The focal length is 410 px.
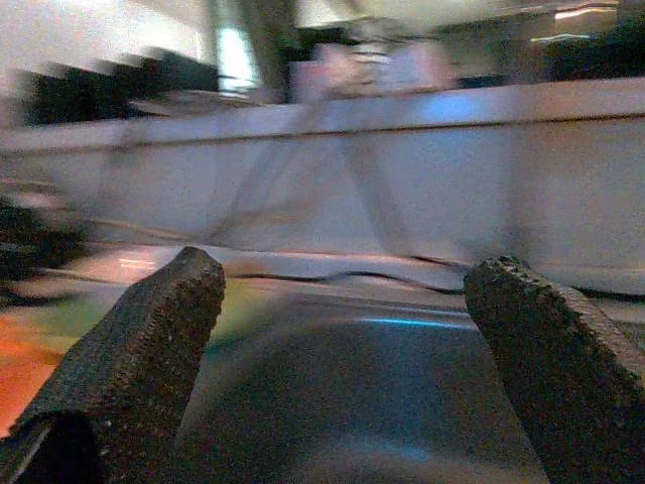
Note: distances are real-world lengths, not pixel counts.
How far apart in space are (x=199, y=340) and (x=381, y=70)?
421 mm

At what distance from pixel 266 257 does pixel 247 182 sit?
0.349ft

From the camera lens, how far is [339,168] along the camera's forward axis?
501 mm

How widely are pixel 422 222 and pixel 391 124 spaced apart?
0.12 m

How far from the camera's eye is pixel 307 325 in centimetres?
43.1

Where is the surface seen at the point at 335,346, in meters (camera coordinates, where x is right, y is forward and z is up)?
(0.015, 0.432, -0.113)

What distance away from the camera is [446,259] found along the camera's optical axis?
1.572 ft

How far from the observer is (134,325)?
0.218 feet

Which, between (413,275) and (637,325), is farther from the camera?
(413,275)

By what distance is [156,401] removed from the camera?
0.07 m

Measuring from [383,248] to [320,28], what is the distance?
0.30m

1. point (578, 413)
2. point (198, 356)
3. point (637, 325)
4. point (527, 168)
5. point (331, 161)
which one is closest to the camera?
point (578, 413)

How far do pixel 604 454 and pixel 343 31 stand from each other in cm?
54.9

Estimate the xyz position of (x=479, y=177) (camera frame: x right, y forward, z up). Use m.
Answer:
(0.177, 0.451, 0.069)

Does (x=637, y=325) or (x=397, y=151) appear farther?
(x=397, y=151)

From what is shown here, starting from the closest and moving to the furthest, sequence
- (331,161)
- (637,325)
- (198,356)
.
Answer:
(198,356) < (637,325) < (331,161)

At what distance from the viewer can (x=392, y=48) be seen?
1.459 feet

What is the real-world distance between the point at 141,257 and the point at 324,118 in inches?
10.70

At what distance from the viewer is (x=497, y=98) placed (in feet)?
1.40

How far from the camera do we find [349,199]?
50.7 centimetres

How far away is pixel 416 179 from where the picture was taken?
475 mm

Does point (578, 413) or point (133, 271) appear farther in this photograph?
point (133, 271)

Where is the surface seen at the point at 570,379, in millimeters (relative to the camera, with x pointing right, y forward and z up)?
(42, 67, -23)
